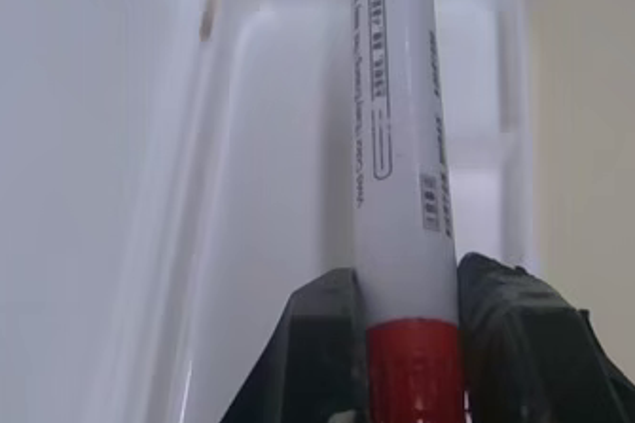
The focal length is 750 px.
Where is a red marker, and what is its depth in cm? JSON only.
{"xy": [402, 200], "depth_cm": 10.4}
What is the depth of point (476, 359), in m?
0.09
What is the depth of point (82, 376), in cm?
15.9
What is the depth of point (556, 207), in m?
0.19
